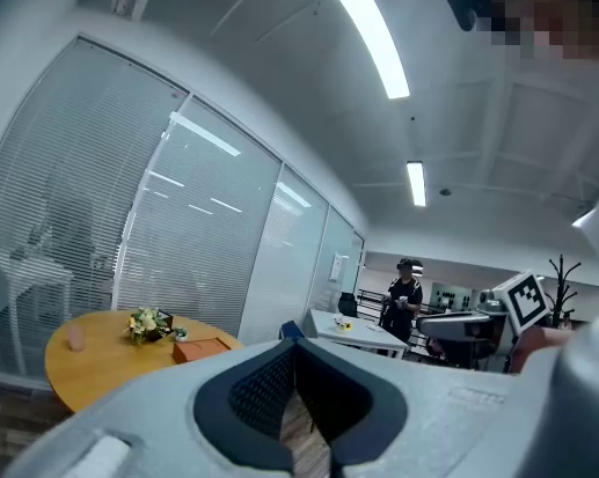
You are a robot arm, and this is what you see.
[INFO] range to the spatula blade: not in frame
